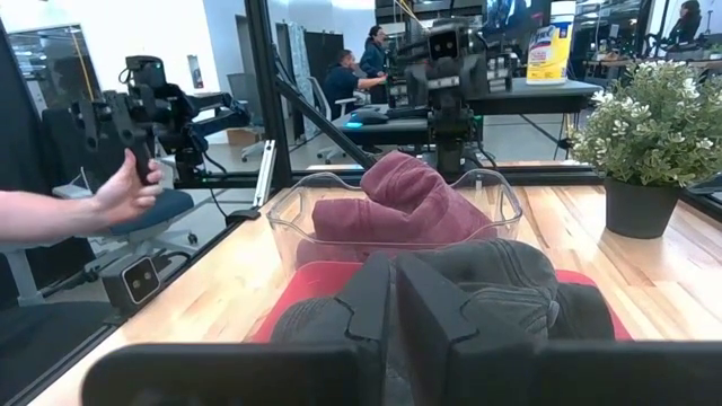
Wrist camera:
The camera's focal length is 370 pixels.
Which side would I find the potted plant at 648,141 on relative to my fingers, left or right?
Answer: right
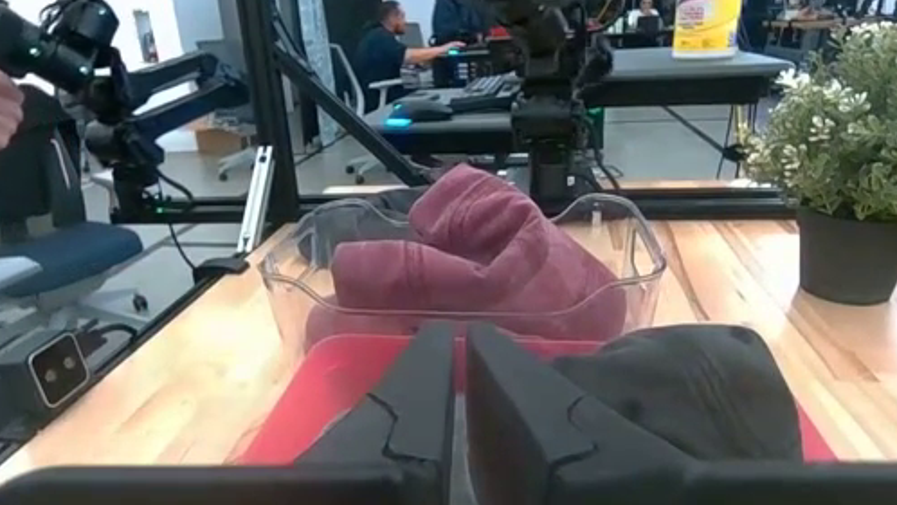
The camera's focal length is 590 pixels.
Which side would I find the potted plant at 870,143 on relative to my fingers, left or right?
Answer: right
